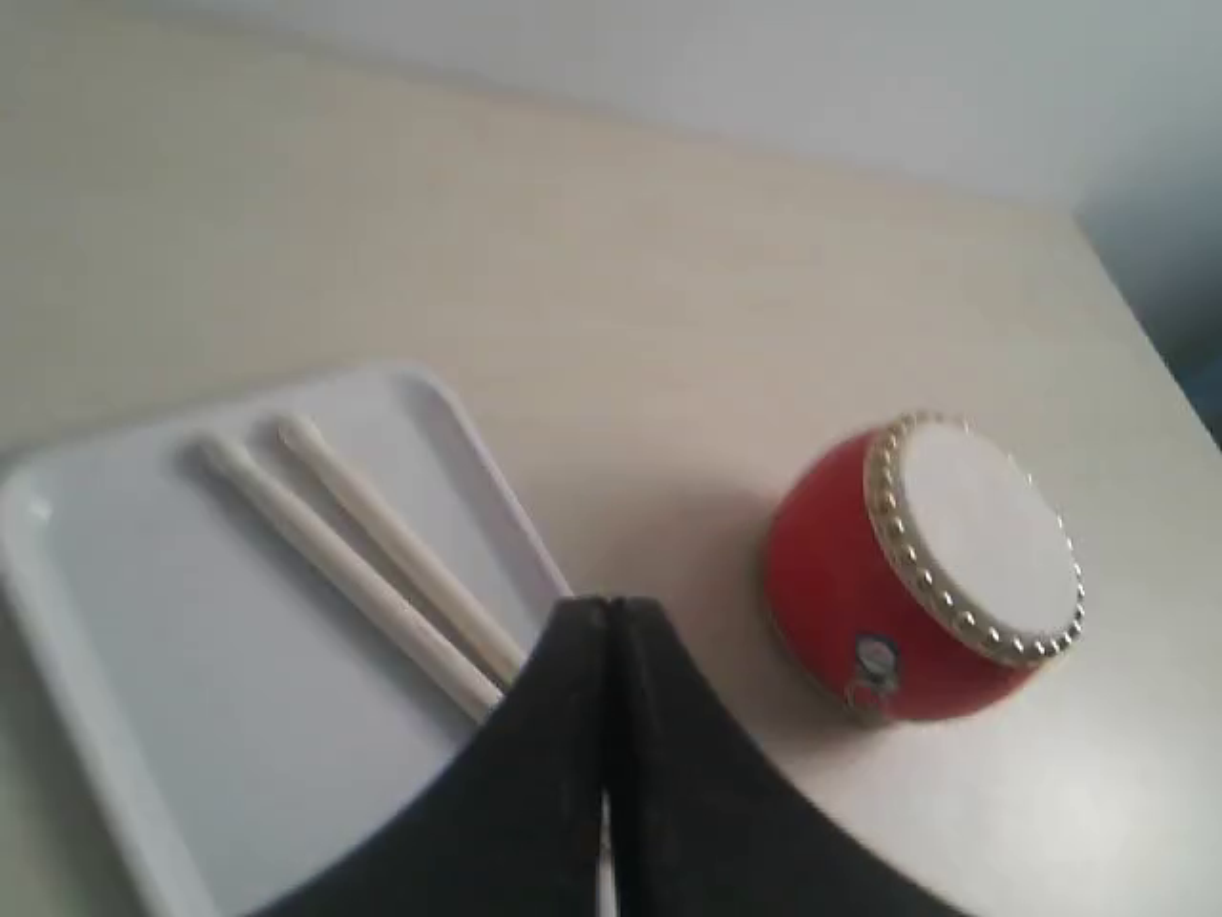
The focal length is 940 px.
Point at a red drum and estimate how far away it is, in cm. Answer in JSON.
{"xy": [923, 574], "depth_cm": 38.6}
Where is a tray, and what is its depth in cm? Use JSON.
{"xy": [252, 726], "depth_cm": 33.1}
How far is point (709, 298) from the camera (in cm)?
56.4
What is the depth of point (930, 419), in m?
0.433
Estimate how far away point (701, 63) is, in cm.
62.2
